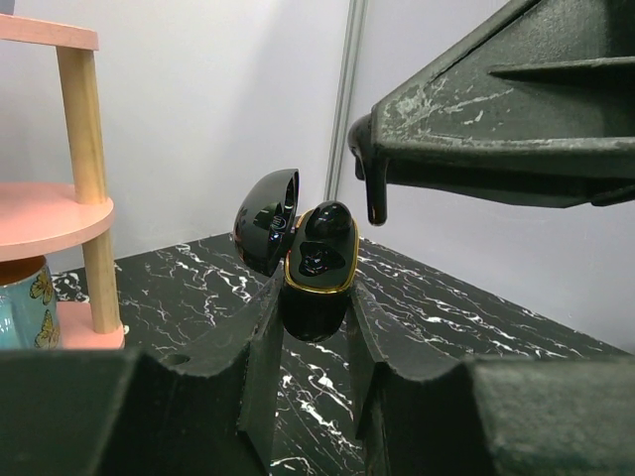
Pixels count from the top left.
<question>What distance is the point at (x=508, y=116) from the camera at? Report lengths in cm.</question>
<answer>Somewhere near 9.6 centimetres.</answer>
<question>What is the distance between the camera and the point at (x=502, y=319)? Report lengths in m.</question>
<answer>It's about 0.663 metres away.</answer>
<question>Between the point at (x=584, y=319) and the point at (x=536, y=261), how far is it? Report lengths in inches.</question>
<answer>They're about 5.2 inches apart.</answer>
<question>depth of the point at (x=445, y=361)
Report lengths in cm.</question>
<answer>That's 7.7 centimetres.</answer>
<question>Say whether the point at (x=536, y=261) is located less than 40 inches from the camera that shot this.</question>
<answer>yes</answer>
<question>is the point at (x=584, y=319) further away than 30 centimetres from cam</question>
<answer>yes</answer>
